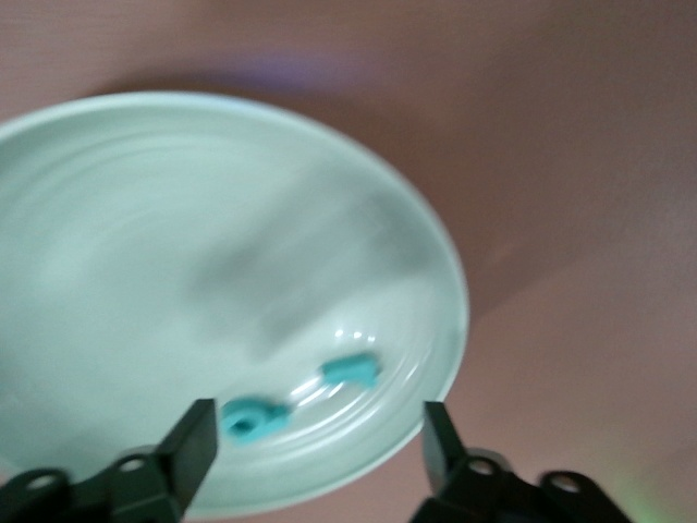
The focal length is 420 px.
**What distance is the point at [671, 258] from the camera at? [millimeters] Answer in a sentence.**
The estimated depth of the point at [671, 258] from the camera is 194 mm.

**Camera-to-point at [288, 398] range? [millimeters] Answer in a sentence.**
The camera's distance to the point at [288, 398] comes out to 203 mm.

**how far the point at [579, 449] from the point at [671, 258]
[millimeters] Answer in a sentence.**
As the crow flies, the point at [579, 449] to the point at [671, 258] is 147 mm.

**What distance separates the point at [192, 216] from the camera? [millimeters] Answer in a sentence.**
Seen from the camera, the point at [192, 216] lies at a depth of 148 mm.

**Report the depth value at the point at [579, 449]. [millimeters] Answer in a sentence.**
Seen from the camera, the point at [579, 449] lies at a depth of 273 mm.

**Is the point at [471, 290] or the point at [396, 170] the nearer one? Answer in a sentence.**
Weighing the point at [471, 290] against the point at [396, 170] for camera distance, the nearer is the point at [396, 170].

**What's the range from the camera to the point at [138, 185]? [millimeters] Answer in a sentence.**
The scene depth at the point at [138, 185] is 140 mm.

